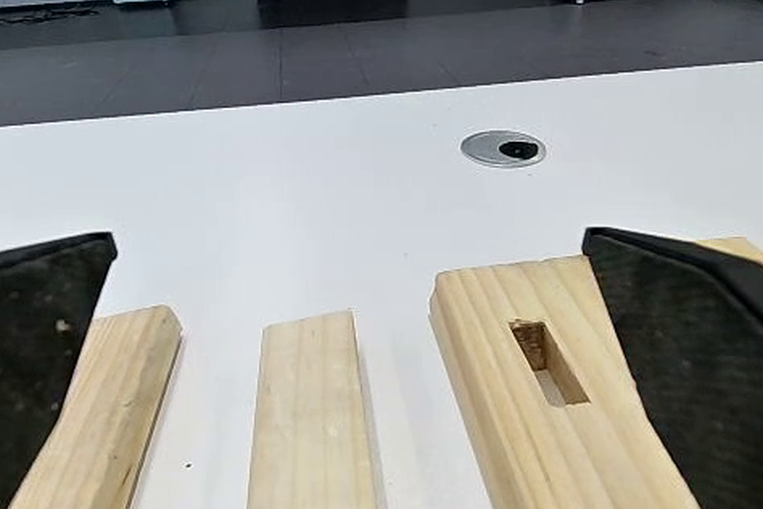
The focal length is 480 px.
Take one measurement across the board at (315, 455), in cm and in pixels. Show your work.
Real span ≈ 3.9 cm
Edges: (251, 455), (371, 455)
Apparent span = 371 − 251 = 120 px
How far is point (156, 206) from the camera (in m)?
0.319
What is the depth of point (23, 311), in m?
0.072
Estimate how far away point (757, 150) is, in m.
0.351
